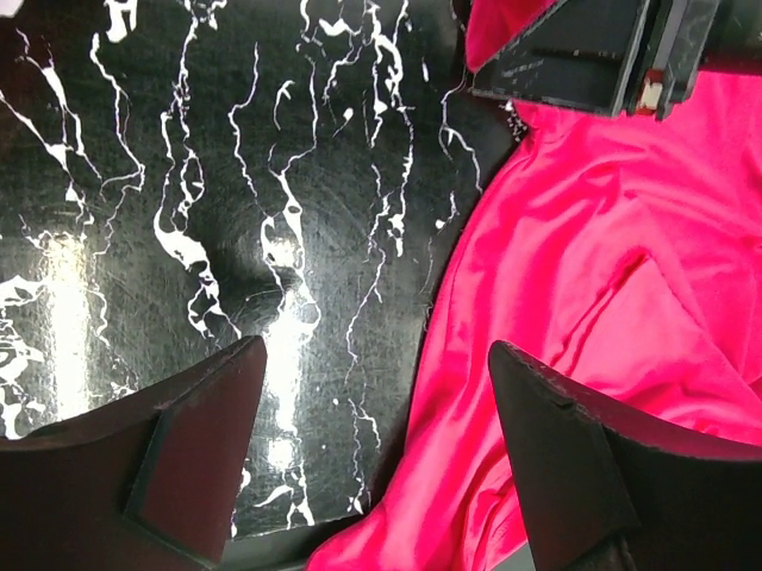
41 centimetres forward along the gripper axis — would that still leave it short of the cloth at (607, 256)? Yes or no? no
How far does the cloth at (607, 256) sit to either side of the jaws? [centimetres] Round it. right: 18
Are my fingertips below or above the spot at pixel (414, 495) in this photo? above
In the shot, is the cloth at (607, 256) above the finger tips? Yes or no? yes
